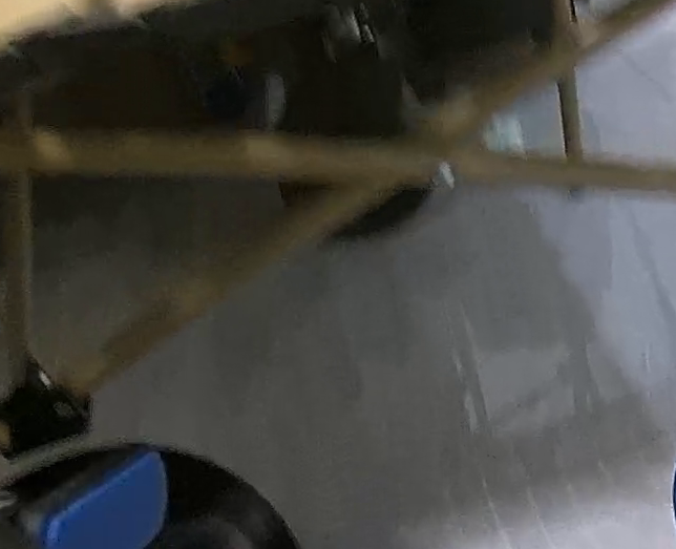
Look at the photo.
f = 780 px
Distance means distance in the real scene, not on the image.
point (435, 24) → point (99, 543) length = 852 mm
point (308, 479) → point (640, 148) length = 541 mm
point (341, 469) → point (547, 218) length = 355 mm
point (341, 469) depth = 649 mm
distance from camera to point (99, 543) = 105 mm
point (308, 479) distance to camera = 651 mm
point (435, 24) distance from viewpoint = 877 mm
